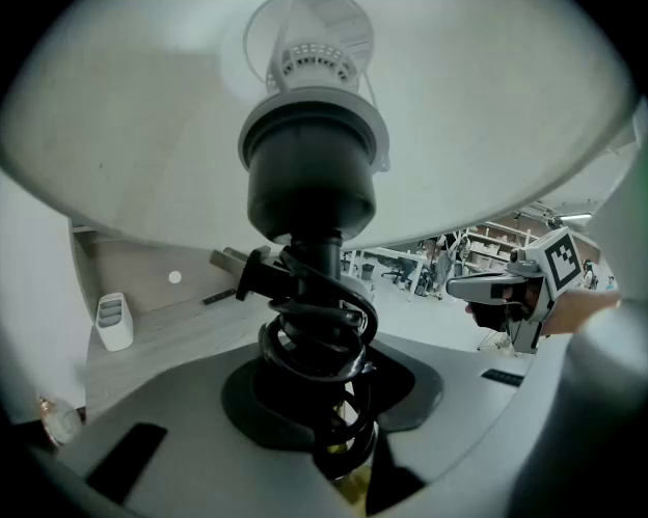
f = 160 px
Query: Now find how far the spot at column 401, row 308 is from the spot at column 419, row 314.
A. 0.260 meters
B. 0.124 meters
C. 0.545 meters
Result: A
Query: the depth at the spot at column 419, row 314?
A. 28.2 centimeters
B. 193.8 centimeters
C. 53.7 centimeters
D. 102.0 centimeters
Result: B
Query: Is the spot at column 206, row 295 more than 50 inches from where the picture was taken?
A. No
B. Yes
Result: A
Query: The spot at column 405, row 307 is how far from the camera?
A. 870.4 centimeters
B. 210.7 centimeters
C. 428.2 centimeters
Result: B
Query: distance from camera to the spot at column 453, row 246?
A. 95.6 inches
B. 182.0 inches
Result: A
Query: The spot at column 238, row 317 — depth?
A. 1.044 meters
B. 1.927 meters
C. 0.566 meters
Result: C
